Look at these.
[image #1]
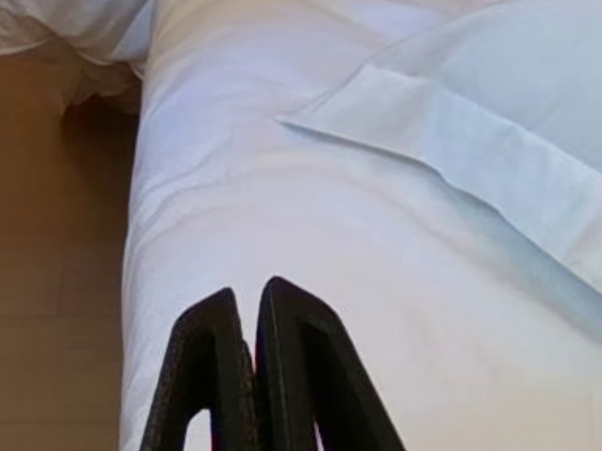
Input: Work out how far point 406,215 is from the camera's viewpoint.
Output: approximately 597mm
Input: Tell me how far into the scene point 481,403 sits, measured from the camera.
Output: approximately 478mm
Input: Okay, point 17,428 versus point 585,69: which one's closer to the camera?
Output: point 585,69
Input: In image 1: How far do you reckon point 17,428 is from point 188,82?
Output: approximately 658mm
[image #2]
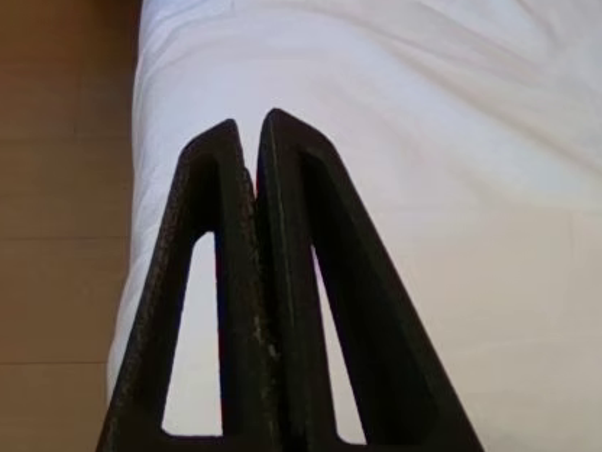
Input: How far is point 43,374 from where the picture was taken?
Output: approximately 1113mm
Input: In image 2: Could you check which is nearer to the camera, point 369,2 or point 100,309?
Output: point 369,2
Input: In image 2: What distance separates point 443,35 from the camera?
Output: approximately 597mm
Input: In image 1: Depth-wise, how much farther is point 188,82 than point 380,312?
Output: approximately 231mm
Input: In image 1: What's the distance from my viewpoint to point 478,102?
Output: approximately 577mm
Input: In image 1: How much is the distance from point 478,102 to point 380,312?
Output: approximately 133mm
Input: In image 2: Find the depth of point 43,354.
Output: approximately 1132mm
